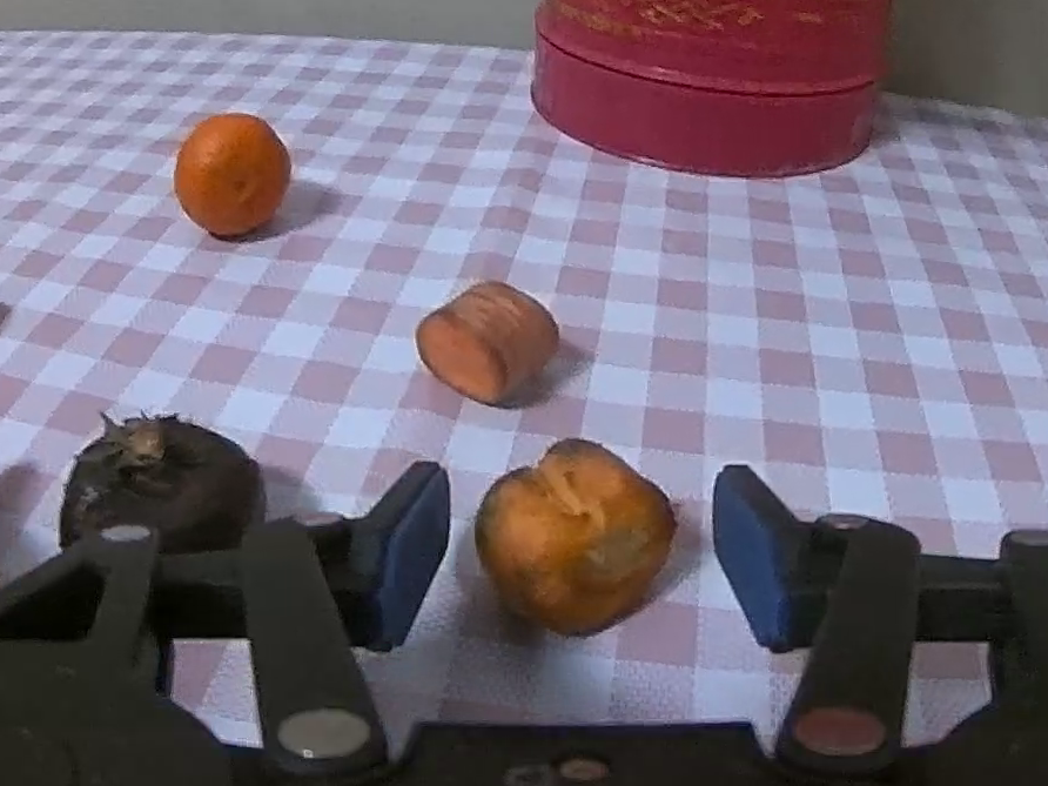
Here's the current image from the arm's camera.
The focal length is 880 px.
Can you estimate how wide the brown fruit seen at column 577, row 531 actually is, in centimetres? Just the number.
3.4
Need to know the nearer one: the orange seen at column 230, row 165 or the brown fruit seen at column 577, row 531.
brown fruit
